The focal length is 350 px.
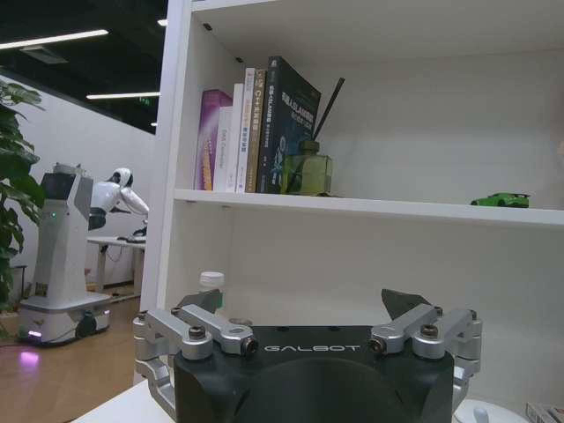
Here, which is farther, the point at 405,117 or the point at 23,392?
the point at 23,392

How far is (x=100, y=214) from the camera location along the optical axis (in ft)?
9.476

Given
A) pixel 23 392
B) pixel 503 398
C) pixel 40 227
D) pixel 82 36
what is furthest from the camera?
pixel 82 36

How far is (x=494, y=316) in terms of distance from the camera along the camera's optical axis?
2.176ft

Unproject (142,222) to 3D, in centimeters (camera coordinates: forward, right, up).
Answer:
(460.3, -186.6, -7.8)

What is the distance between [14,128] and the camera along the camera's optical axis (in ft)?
6.866

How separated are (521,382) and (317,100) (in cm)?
69.6

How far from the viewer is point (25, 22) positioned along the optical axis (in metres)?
5.161

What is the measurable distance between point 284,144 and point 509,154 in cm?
43.8

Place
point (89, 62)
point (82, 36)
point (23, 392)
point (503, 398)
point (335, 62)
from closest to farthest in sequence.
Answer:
point (503, 398) < point (335, 62) < point (23, 392) < point (82, 36) < point (89, 62)

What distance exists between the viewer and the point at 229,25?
66.8 centimetres

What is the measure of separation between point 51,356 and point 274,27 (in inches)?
104.72

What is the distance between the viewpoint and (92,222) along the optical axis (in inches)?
111.52

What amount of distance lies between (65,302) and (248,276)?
7.748 feet

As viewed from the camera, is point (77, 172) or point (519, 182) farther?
point (77, 172)

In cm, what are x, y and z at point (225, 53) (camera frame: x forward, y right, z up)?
(75.8, -12.6, 35.9)

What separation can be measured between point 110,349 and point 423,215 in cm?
270.9

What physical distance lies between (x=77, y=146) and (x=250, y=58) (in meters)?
3.981

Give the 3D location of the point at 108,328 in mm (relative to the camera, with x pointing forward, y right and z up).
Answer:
(2983, -1503, -966)

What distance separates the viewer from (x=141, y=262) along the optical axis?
4.052m

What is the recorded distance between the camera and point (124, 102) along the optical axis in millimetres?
6966

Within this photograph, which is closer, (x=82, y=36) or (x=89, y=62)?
(x=82, y=36)

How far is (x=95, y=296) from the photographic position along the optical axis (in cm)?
288.8
